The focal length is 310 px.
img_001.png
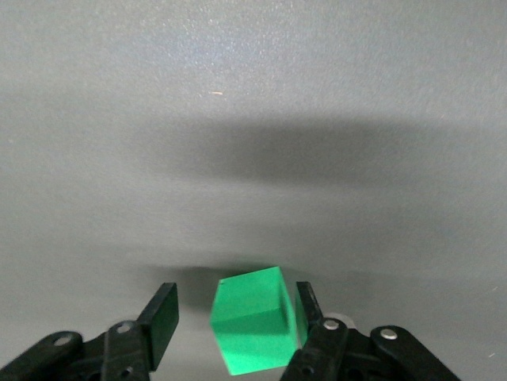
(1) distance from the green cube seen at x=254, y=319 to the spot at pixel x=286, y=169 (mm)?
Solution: Around 72 mm, point to point.
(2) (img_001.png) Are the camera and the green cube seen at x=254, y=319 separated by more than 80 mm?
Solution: Yes.
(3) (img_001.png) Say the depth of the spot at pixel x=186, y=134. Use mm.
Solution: 150 mm from the camera.
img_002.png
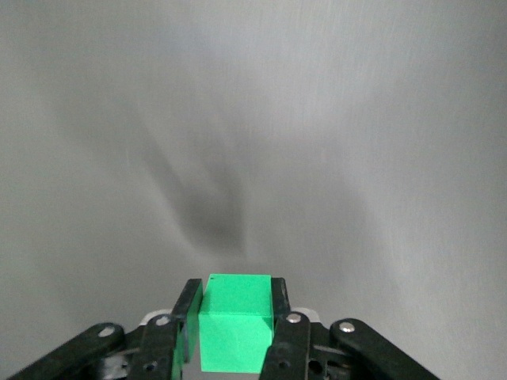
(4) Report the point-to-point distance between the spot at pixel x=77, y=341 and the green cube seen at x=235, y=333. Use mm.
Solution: Just about 62 mm.
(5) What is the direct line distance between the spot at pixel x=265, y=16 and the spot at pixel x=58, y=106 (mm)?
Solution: approx 145 mm
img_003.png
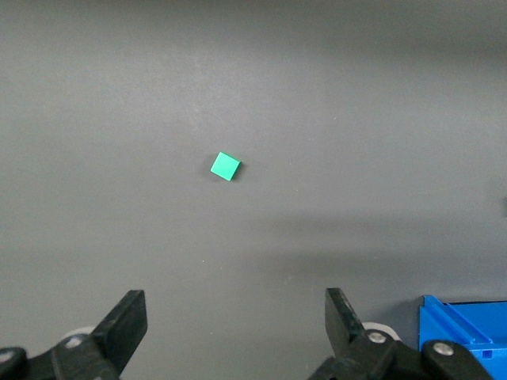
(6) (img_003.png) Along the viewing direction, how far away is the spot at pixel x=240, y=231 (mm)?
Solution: About 547 mm from the camera.
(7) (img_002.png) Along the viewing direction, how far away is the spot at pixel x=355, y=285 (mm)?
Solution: Roughly 210 mm.
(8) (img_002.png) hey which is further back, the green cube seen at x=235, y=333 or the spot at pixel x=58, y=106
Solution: The spot at pixel x=58, y=106 is more distant.
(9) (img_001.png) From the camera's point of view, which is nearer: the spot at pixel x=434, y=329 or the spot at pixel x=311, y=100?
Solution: It looks like the spot at pixel x=311, y=100 is nearer.
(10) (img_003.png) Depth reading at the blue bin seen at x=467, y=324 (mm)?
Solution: Around 471 mm.
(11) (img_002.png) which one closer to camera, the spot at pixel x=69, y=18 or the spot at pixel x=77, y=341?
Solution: The nearer one is the spot at pixel x=77, y=341.
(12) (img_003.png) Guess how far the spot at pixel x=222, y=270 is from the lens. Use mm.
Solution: 558 mm.
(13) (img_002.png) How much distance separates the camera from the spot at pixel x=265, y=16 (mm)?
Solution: About 176 mm from the camera.
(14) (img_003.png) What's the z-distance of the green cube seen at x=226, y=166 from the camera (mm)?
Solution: The camera is 504 mm from the green cube seen at x=226, y=166.
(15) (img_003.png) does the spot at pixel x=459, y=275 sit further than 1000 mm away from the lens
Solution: No.
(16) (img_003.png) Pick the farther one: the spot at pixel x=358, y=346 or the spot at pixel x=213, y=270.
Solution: The spot at pixel x=213, y=270, I'd say.
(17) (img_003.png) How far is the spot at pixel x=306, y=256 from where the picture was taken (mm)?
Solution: 551 mm or so.
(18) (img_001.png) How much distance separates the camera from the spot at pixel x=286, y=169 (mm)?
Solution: Depth: 153 mm.
